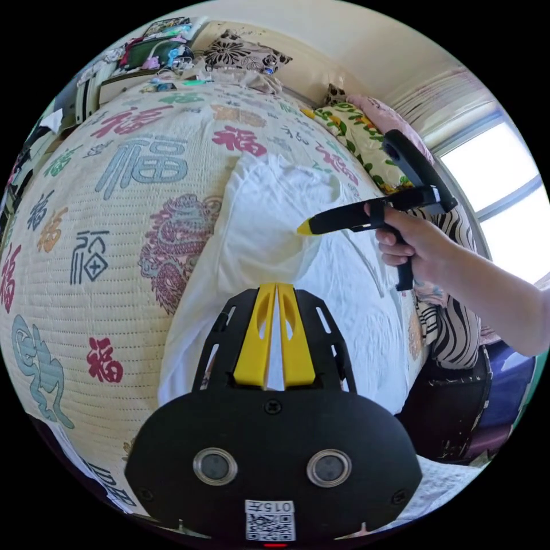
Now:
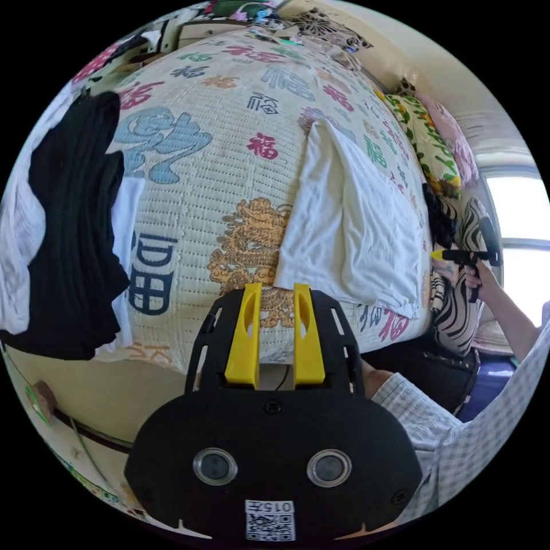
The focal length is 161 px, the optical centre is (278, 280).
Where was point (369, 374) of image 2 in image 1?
hidden
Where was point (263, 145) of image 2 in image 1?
[102, 360]
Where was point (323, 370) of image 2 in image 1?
on the gripper
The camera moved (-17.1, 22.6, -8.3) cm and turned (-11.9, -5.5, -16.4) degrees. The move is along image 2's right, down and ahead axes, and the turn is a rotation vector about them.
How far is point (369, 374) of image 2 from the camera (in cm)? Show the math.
In image 1: hidden, so can't triangulate
Estimated depth: about 49.8 cm
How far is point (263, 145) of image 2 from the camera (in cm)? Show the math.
In image 1: (102, 360)
Lens distortion: too large to triangulate
Estimated depth: about 20.6 cm
